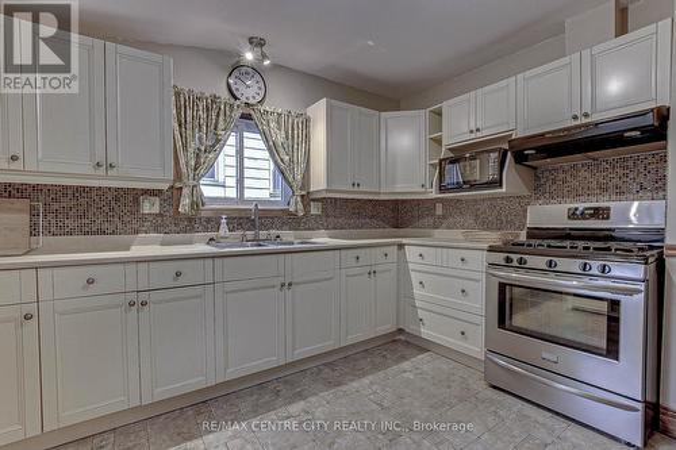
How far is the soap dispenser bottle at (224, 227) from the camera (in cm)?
263.3
